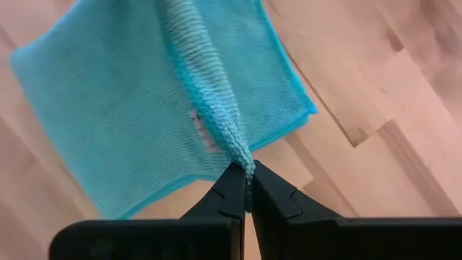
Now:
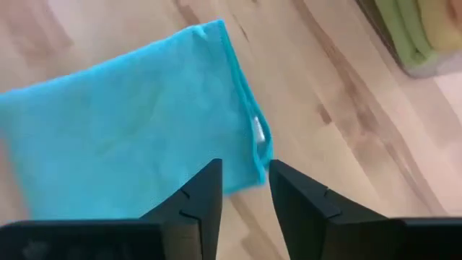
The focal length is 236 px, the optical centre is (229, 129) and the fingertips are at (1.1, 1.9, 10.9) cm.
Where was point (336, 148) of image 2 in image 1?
[409, 79]
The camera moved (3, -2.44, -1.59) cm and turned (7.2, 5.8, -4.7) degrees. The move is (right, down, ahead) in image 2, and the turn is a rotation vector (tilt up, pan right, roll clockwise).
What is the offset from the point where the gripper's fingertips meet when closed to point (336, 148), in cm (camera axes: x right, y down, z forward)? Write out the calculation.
In image 1: (409, 79)
Lens distortion: small
Corrected for the turn = (409, 79) rotated by (-7.2, -5.8, 4.7) degrees = (374, 124)
Parallax in x = 374 - 336 = 38 px
Pixels from centre = 374 - 229 = 145 px
Depth = (focal length · move right - pixels from centre · move ahead) / parallax = (236 · 3 - 145 · (-1.59)) / 38 = (708 - (-230.55)) / 38 = 938.55 / 38 = 24.7 cm
Right of the camera = (x - centre x) · depth / focal length = (336 - 229) · 24.7 / 236 = 11.2 cm
Down from the camera = (y - centre y) · depth / focal length = (148 - 129) · 24.7 / 236 = 2.0 cm
From the fingertips = (right, down, depth) - fingertips = (11.2, 2.0, 24.7) - (1.1, 1.9, 10.9) = (10.1, 0.1, 13.8) cm
Between the fingers? no
